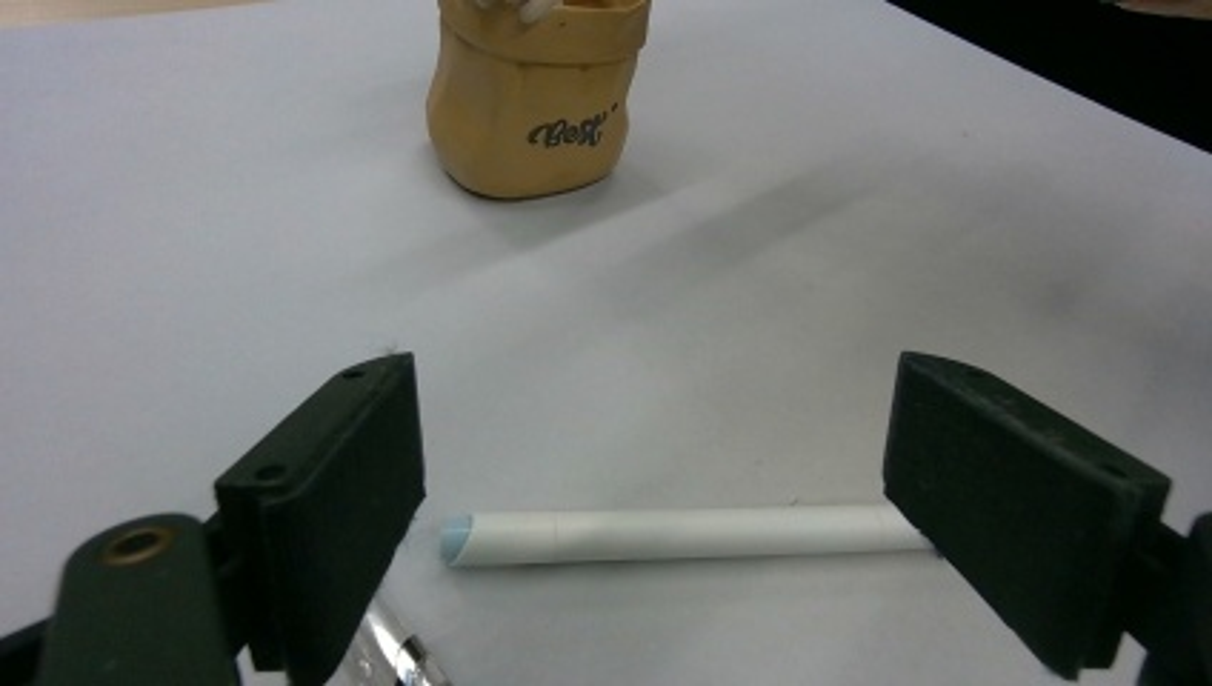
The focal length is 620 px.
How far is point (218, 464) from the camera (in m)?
0.162
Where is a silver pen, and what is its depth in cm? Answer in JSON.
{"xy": [390, 658], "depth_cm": 13.4}
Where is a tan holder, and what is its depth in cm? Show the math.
Position in the image: (535, 107)
Edges: (427, 100), (627, 100)
Size in the image = 627 − 427 = 200 px
True size ≈ 7.9 cm
Depth = focal length × true size ÷ size in the image = 620 × 7.9 ÷ 200 = 24.5 cm
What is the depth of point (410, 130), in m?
0.282
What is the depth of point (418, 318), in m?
0.208
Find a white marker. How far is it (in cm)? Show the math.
Position in the image: (673, 533)
Edges: (685, 511), (686, 560)
Size in the image = √((686 − 685)² + (560 − 511)²) = 49 px
True size ≈ 1.3 cm
Depth = focal length × true size ÷ size in the image = 620 × 1.3 ÷ 49 = 16.4 cm
